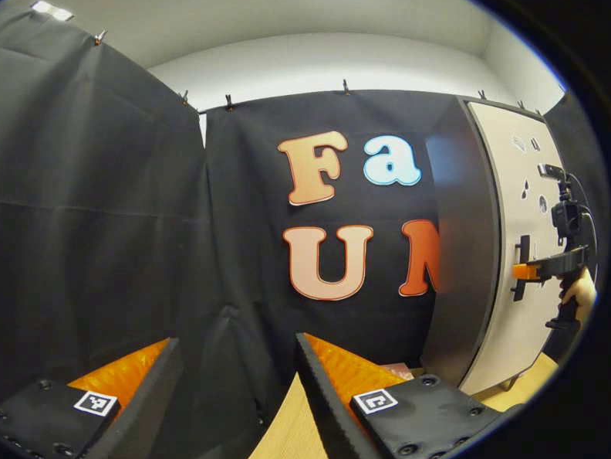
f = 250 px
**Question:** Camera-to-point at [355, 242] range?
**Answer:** 92.2 centimeters.

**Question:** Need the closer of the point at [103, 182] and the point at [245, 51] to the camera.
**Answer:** The point at [103, 182].

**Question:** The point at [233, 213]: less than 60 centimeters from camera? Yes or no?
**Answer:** No.

